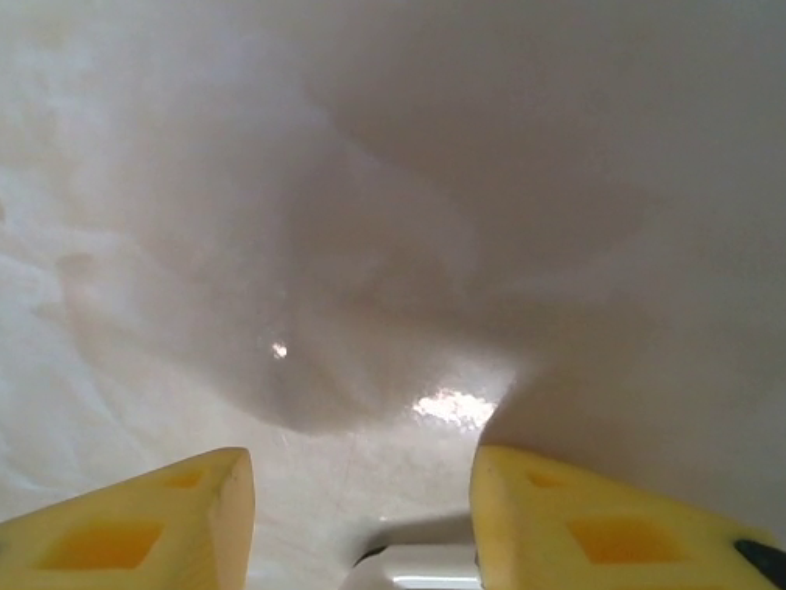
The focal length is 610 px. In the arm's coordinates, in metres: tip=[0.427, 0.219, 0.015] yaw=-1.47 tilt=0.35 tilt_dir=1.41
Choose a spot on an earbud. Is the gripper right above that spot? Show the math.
Earbud: at (407, 573)
Where the gripper would land: (373, 460)
Offset right in the picture ≈ 0.007 m
Offset up in the picture ≈ -0.020 m
Picture right, in the arm's axes = (cos(yaw), sin(yaw)) = (cos(-1.47), sin(-1.47)) = (0.101, -0.995)
Picture up, in the arm's axes = (-sin(yaw), cos(yaw)) = (0.995, 0.101)
Move = offset right × picture right + offset up × picture up = 0.007 × (0.101, -0.995) + (-0.020) × (0.995, 0.101) = (-0.019, -0.009) m
New position = tip + move = (0.427, 0.219) + (-0.019, -0.009) = (0.408, 0.210) m
Distance to move = √((-0.019)² + (-0.009)²) = 0.021 m
Lined up (within 0.02 m)? 0.021 ≥ 0.02, so no
